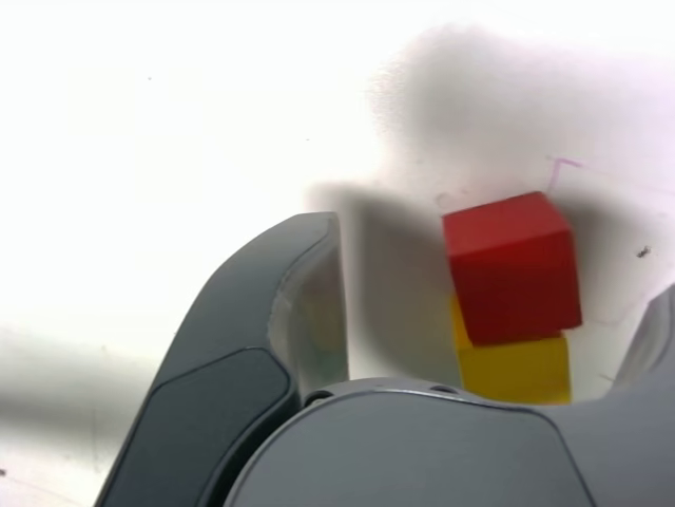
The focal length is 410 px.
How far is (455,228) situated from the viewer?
0.157 meters

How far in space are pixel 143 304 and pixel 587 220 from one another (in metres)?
0.226

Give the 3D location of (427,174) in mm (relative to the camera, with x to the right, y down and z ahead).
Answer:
(39, -33, 171)

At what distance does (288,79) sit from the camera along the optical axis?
0.163m

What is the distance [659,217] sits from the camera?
0.533 ft

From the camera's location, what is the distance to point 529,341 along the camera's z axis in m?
0.145

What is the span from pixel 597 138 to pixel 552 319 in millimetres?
72

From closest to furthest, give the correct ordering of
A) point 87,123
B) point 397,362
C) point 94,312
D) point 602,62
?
point 602,62
point 87,123
point 397,362
point 94,312

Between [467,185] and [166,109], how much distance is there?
13.3 cm

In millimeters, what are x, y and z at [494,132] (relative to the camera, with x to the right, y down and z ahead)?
(62, -47, 159)

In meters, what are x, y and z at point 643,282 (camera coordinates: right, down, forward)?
(0.134, 0.012, 0.176)

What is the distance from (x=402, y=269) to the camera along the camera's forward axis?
0.194 metres

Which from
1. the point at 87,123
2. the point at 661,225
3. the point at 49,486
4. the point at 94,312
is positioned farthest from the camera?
the point at 49,486

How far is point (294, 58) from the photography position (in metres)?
0.159

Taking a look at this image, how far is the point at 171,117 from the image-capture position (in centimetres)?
17.9

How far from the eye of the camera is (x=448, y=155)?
0.545 ft

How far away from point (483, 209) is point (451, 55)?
60 mm

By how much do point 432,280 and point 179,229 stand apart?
126mm

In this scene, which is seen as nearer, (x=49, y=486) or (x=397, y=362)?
(x=397, y=362)

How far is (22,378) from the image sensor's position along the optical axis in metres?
0.284

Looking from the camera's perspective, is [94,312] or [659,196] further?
[94,312]

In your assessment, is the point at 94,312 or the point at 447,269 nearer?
the point at 447,269

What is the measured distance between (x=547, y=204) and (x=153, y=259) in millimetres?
187
